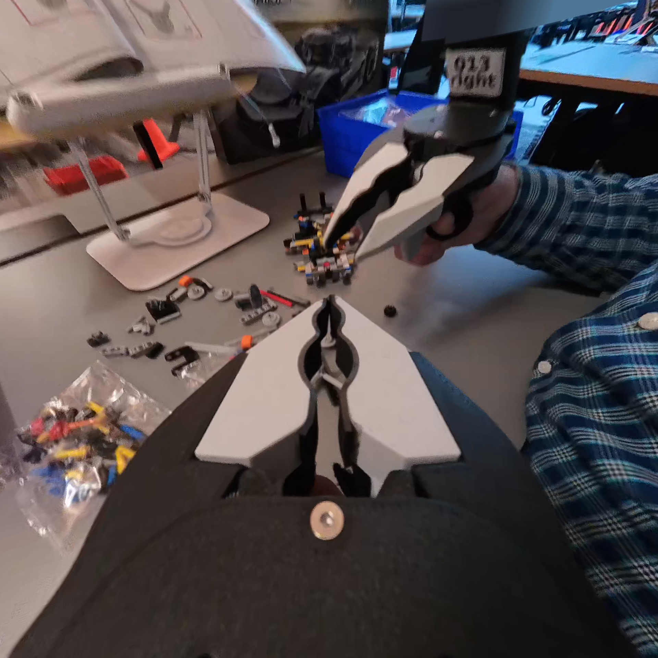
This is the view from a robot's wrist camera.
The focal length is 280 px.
### Estimate the true distance between the point at (448,331) and the point at (107,99). Answer in inches. Spell it out.
Fifteen inches.

### Checking: how far is the point at (228,322) from my camera right now? Answer in inches. Spell it out.
Twelve inches.

### Taking 20 inches as the threshold, is the point at (107,99) beyond it from the camera? Write 1 for yes and 0 for no.
0

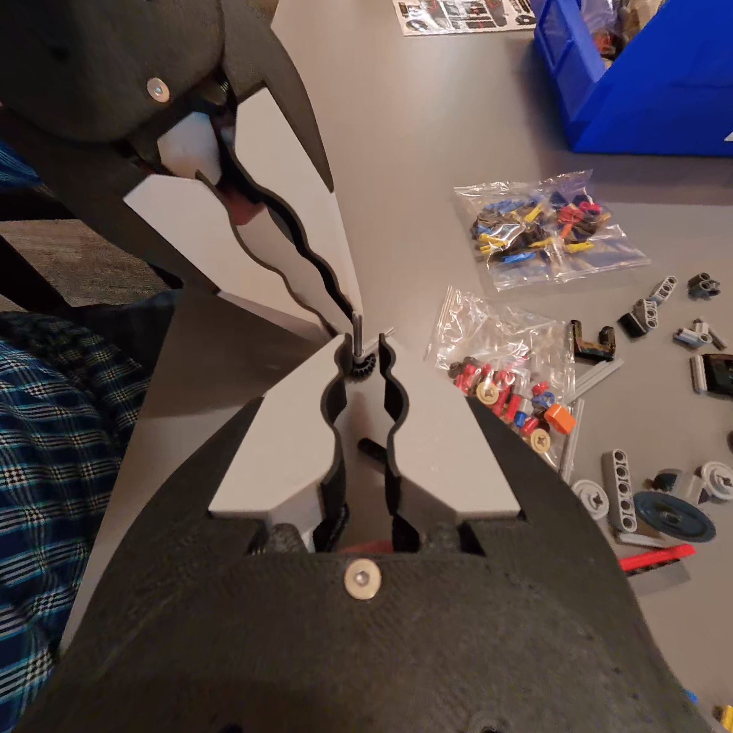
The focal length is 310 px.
### Estimate the true distance between the point at (280,332) and the point at (37,562). Answer in inches. Spell it out.
Six inches.

### Checking: how far is the point at (280,332) from my camera right now? Answer in inches. Spell it out.
Eight inches.

### Taking 4 inches as the threshold, is the point at (37,562) beyond it from the camera? Write 1 for yes and 0 for no.
1

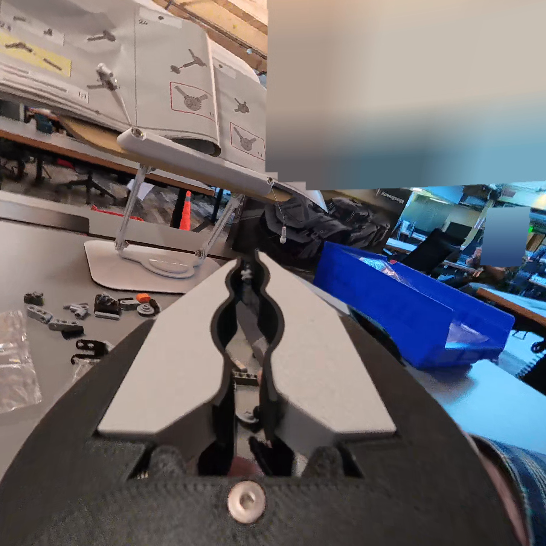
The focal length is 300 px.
### Estimate the true distance between the point at (404,353) and the point at (181,201). Answer in inches. Spell it out.
Seventy-six inches.

### Checking: how far is the point at (181,201) from my camera right now? Answer in inches. Spell it out.
Eighty-three inches.

### Taking 48 inches as the threshold, is the point at (344,243) beyond it from the camera? Write 1 for yes and 0 for no.
0

